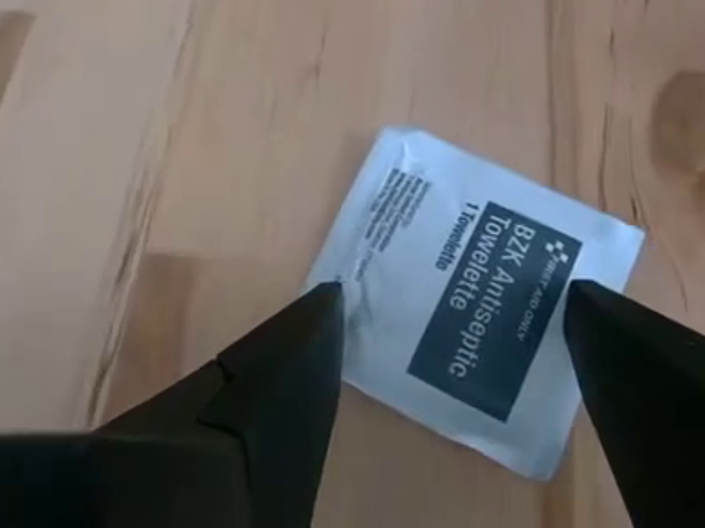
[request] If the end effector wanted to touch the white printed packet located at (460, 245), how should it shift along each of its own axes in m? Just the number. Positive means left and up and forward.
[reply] [0.001, 0.008, 0.007]
